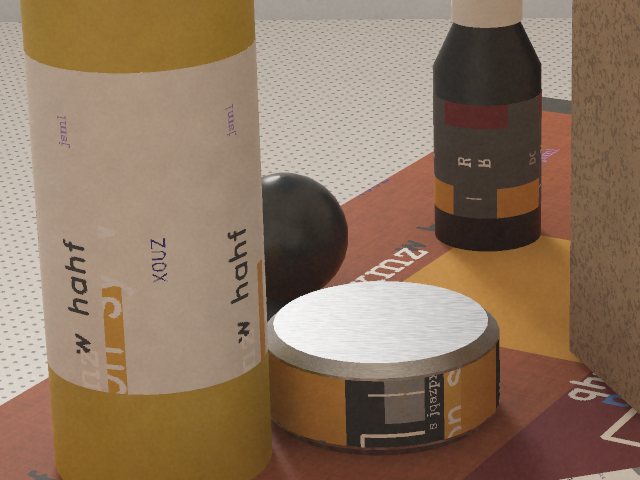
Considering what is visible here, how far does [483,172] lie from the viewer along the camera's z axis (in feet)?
3.214

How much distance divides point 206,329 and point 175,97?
81mm

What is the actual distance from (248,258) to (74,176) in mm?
66

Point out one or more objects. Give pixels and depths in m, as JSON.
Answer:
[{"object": "ball", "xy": [300, 235], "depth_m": 0.917}, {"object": "can", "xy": [383, 367], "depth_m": 0.794}]

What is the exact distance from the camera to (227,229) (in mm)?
755

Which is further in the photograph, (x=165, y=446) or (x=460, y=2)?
(x=460, y=2)

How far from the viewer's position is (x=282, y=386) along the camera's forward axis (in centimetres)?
81.4

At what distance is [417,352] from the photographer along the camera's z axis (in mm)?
802

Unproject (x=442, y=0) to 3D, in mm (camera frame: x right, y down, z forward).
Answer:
(236, -462, 4467)

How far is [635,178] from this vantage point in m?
0.802

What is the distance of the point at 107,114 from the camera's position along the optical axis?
2.397ft

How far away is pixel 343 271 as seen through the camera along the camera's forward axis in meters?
0.975

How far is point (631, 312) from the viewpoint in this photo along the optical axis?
0.820 m

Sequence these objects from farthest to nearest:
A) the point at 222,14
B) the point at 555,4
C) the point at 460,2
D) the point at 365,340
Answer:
the point at 555,4, the point at 460,2, the point at 365,340, the point at 222,14

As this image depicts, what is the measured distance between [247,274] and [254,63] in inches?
2.76

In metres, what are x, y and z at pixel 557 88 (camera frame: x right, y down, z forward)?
(0.412, -0.263, 4.019)

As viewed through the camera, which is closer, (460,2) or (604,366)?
(604,366)

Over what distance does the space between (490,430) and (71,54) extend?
210 millimetres
